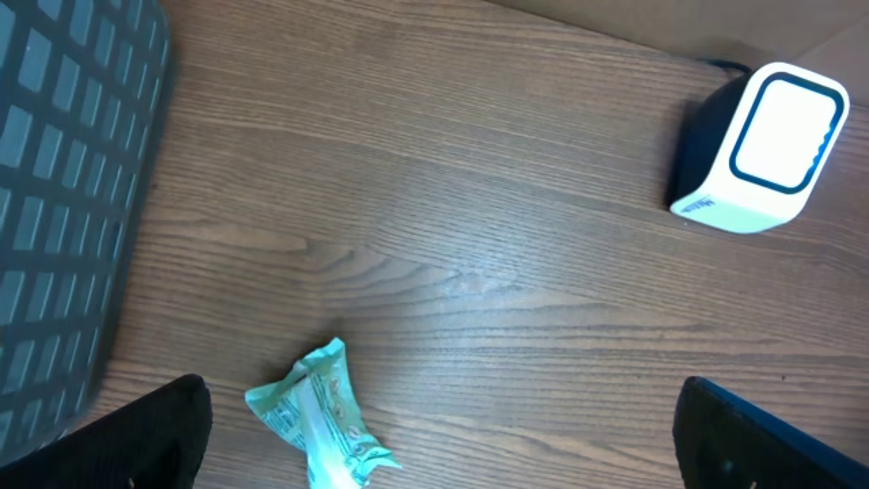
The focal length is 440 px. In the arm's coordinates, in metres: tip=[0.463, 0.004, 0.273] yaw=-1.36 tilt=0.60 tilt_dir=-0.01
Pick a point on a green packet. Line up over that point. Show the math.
Green packet: at (306, 406)
Where the gripper would land: (385, 328)
Offset right in the image ≈ -0.056 m
Offset up in the image ≈ -0.053 m
Image right, in the arm's axes = (cos(yaw), sin(yaw)) = (cos(-1.36), sin(-1.36)) = (0.209, -0.978)
Image up, in the arm's axes = (-sin(yaw), cos(yaw)) = (0.978, 0.209)
Move = offset right × image right + offset up × image up = -0.056 × (0.209, -0.978) + (-0.053) × (0.978, 0.209) = (-0.064, 0.044) m
New position = tip + move = (0.463, 0.004) + (-0.064, 0.044) = (0.399, 0.048) m
Distance to move = √((-0.064)² + 0.044²) = 0.078 m
Lined up before moving (within 0.02 m)? 0.078 ≥ 0.02, so no
